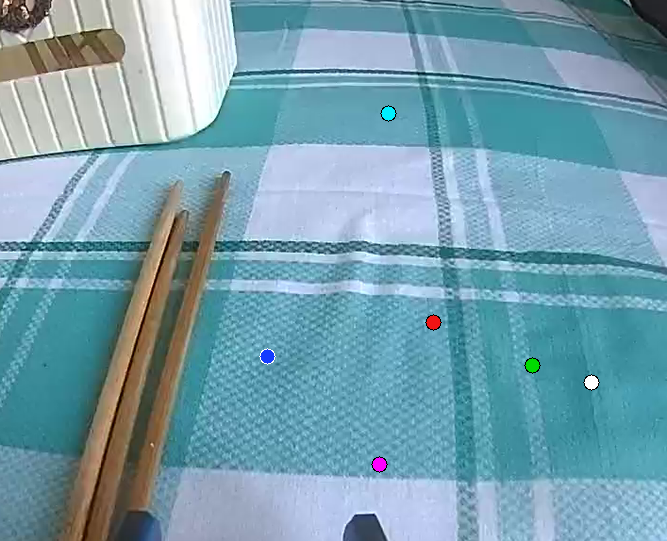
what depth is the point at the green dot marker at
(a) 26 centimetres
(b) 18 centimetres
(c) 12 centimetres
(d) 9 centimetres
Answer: (b)
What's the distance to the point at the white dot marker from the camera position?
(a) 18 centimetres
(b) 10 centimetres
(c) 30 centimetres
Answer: (a)
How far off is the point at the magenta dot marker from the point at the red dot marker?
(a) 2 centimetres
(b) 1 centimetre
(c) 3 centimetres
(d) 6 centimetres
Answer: (d)
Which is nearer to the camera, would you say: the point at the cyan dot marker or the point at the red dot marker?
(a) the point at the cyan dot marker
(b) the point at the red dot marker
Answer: (b)
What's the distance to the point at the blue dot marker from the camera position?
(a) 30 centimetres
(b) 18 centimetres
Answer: (b)
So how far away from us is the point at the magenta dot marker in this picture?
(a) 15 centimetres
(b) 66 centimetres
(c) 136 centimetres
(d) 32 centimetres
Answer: (a)
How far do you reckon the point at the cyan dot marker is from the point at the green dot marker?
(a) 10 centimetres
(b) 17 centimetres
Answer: (b)
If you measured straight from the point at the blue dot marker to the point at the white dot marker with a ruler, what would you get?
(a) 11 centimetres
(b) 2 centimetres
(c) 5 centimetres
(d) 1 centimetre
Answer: (a)
